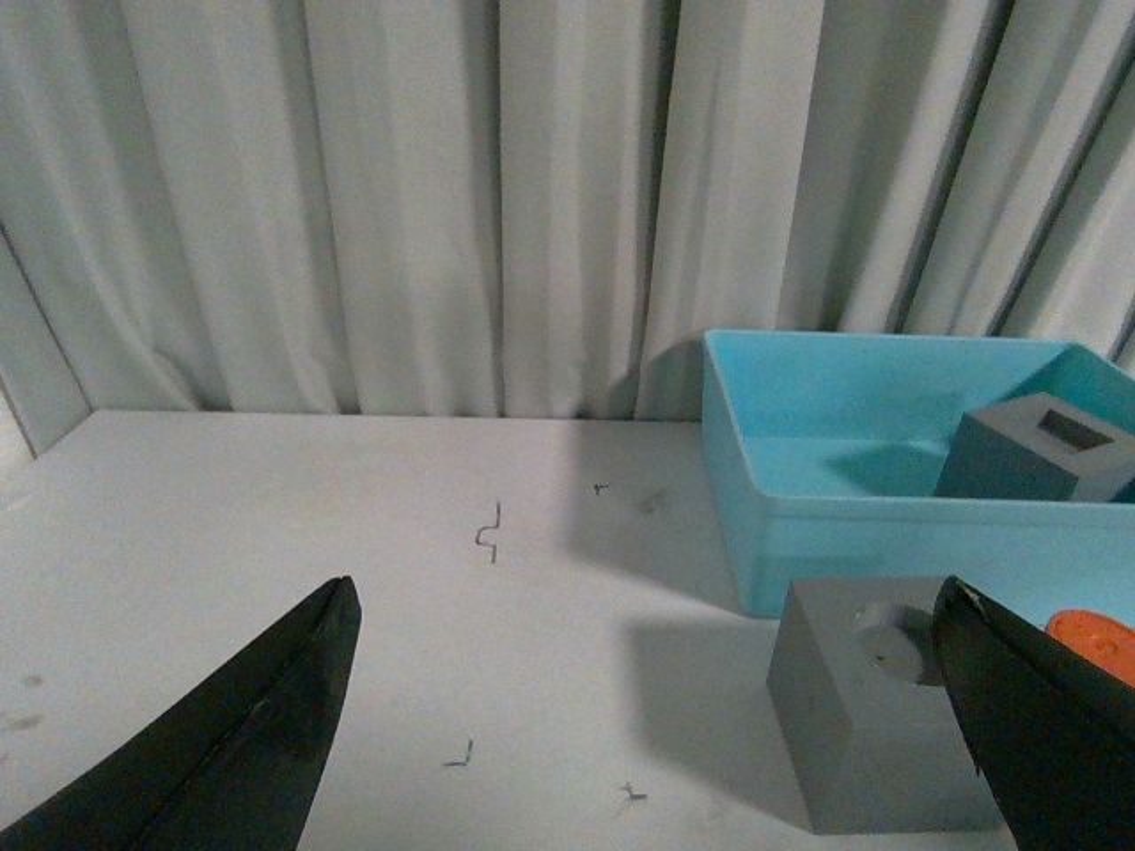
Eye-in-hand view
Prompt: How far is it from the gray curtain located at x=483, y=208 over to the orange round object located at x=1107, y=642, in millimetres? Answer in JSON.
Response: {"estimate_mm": 470}

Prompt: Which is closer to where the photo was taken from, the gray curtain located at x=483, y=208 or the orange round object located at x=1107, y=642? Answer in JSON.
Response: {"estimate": "orange round object"}

